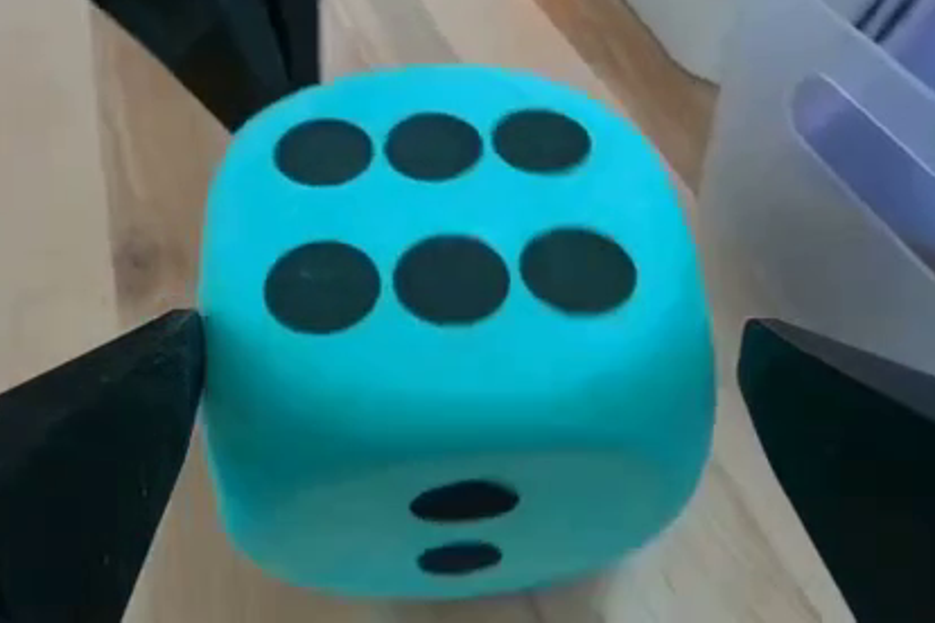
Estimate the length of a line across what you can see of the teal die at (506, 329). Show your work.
Actual size ≈ 7.2 cm
Endpoints: (210, 340), (708, 322)
Size in the image = √((708 − 210)² + (340 − 322)²) = 498 px
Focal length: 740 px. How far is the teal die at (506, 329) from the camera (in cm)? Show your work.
Depth = focal length × actual size ÷ size in the image = 740 × 7.2 ÷ 498 = 10.7 cm
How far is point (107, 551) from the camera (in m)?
0.081
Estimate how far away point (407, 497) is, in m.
0.104
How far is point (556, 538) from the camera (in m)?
0.121
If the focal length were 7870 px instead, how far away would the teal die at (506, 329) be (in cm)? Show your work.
Depth = focal length × actual size ÷ size in the image = 7870 × 7.2 ÷ 498 = 113.8 cm
